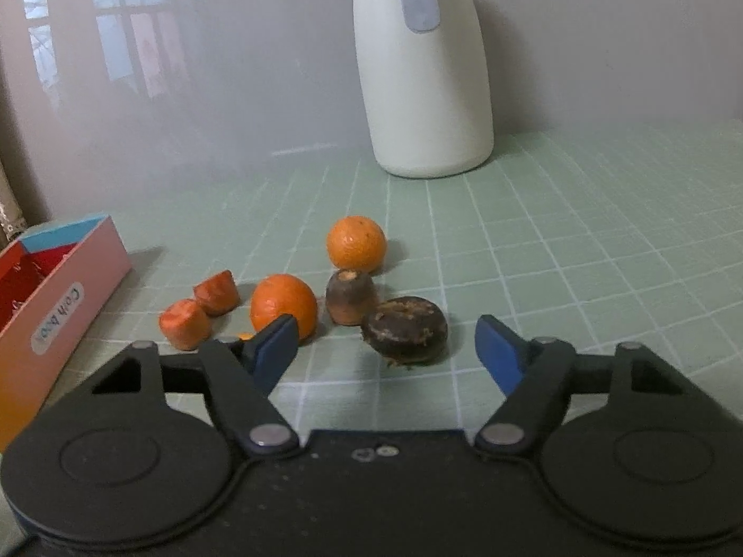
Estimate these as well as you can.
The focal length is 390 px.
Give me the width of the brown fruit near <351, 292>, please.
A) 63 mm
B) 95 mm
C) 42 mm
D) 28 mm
D
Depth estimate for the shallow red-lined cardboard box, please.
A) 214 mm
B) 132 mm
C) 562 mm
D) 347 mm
A
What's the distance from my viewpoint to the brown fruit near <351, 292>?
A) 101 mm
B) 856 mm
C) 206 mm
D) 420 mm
C
